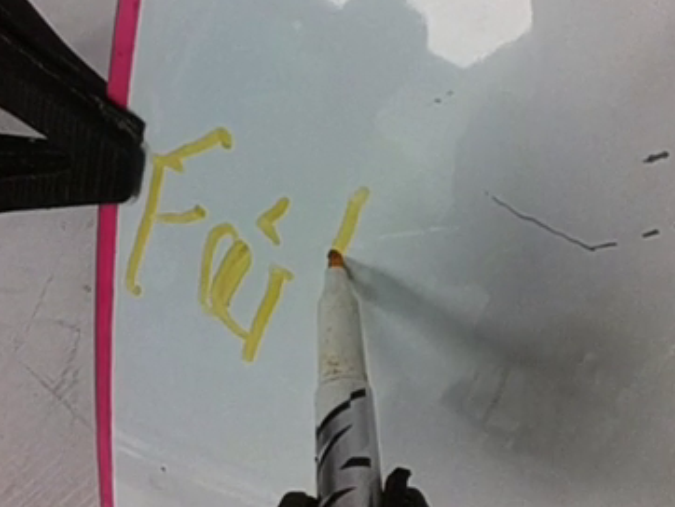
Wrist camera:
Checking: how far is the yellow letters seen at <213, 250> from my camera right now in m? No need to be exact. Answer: 0.14
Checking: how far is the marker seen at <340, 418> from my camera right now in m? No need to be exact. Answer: 0.10
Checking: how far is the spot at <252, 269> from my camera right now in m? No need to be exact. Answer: 0.14
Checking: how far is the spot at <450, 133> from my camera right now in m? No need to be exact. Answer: 0.11
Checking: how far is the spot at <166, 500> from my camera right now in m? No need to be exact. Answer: 0.20
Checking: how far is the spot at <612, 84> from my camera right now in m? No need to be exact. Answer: 0.10
